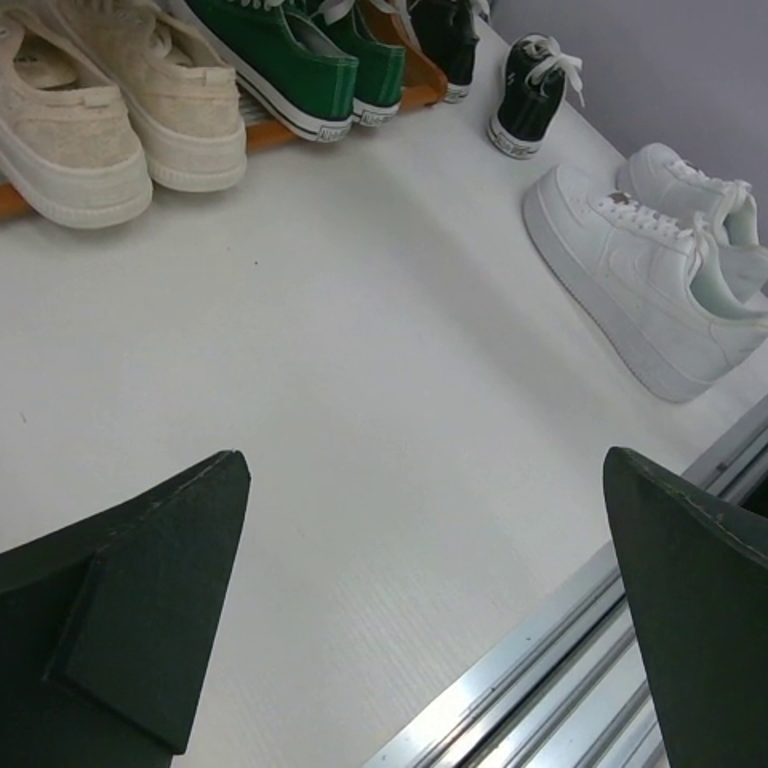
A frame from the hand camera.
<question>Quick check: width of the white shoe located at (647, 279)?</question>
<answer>About 125mm</answer>
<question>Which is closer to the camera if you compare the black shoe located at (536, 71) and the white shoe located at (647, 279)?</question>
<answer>The white shoe</answer>
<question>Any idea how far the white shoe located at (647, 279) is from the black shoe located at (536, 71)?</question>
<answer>About 310mm</answer>
